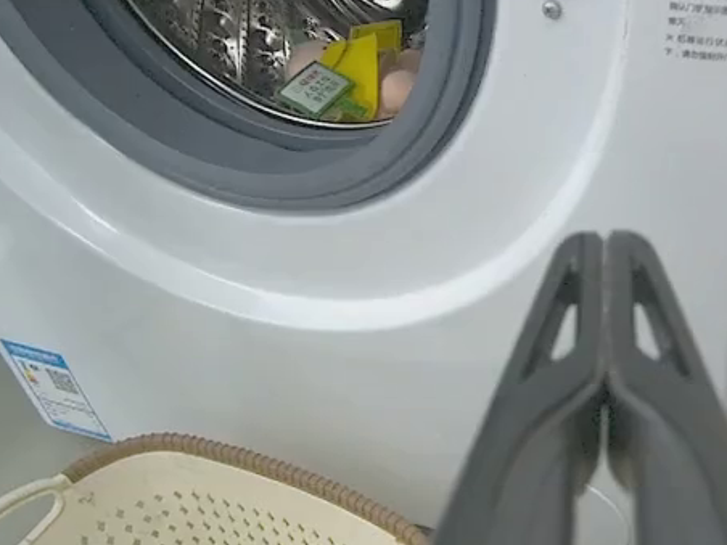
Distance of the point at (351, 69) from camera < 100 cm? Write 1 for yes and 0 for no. 1
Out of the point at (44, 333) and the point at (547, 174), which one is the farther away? The point at (44, 333) is the more distant one.
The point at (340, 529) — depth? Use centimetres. About 56.5 cm from the camera.
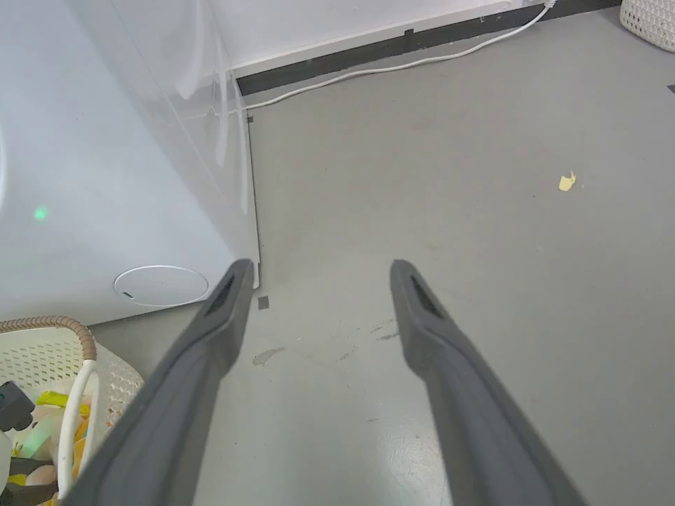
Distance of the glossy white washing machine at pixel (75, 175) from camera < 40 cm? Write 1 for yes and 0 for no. 1
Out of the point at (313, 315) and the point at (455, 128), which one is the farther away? The point at (455, 128) is the more distant one.
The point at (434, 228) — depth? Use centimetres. About 55.2 cm from the camera.
